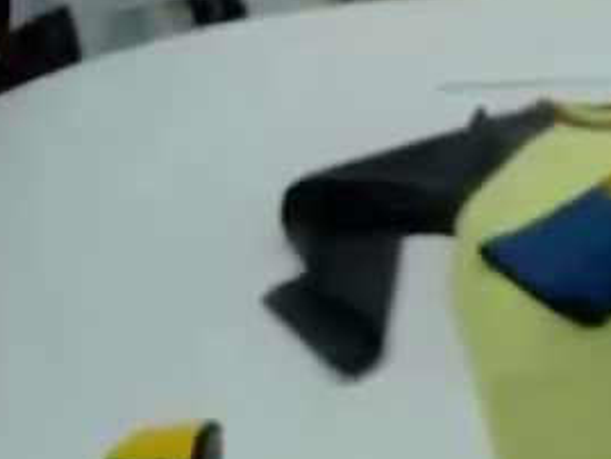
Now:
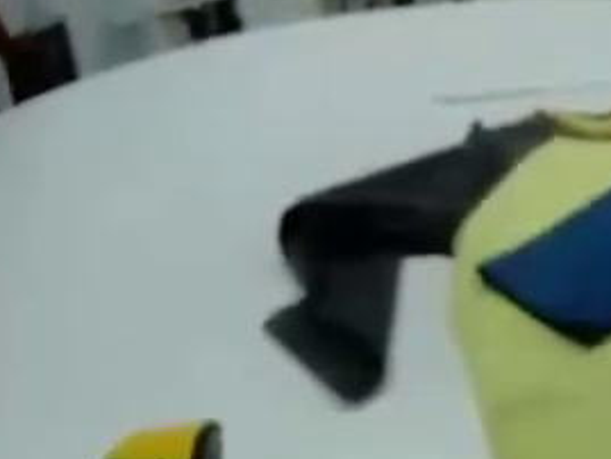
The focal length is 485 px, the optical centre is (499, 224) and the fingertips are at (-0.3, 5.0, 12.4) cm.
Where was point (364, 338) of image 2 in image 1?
[363, 313]
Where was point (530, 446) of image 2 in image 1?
[528, 426]
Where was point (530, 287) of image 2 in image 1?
[530, 268]
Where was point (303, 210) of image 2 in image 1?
[306, 186]
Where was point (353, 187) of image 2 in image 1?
[357, 166]
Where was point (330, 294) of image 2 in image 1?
[331, 269]
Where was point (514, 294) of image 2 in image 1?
[515, 274]
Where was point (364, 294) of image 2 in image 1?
[365, 270]
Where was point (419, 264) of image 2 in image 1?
[420, 243]
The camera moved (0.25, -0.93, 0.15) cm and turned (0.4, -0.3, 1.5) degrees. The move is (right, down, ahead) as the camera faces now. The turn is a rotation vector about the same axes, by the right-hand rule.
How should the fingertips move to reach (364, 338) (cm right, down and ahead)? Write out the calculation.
Match in image 1: (363, 313)
Lens distortion: too large to triangulate
Depth ~ 24.9 cm
Right of the camera ~ -7.3 cm
Down from the camera ~ 6.1 cm
From the fingertips = (right, down, depth) - fingertips = (-7.3, 6.1, 24.9) - (-0.3, 5.0, 12.4) = (-7.0, 1.1, 12.5) cm
Would closing now pinch that exact spot? no
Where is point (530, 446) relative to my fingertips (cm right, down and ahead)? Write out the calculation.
Match in image 1: (528, 426)
Lens distortion: too large to triangulate
Depth ~ 20.6 cm
Right of the camera ~ 1.4 cm
Down from the camera ~ 10.2 cm
From the fingertips = (right, down, depth) - fingertips = (1.4, 10.2, 20.6) - (-0.3, 5.0, 12.4) = (1.7, 5.2, 8.2) cm
Would closing now pinch that exact spot? no
